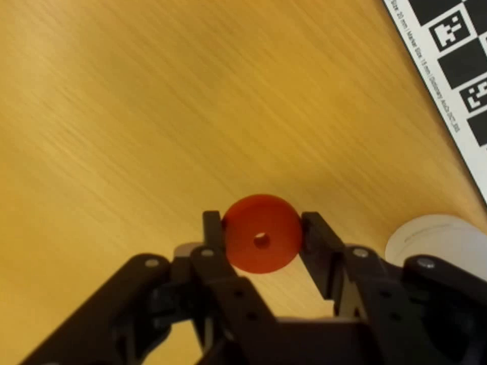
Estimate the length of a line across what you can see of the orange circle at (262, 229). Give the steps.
True span ≈ 3.7 cm
Endpoints: (257, 194), (268, 273)
Span in pixels = √((268 - 257)² + (273 - 194)²) = 80 px
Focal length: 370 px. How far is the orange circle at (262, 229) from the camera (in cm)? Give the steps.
Distance = focal length · true span / span in pixels = 370 · 3.7 / 80 = 17.1 cm
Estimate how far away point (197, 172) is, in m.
0.26
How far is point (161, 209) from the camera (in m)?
0.28
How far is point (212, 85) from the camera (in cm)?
23.6
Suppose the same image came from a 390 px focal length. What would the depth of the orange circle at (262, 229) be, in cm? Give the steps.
Distance = focal length · true span / span in pixels = 390 · 3.7 / 80 = 18.0 cm
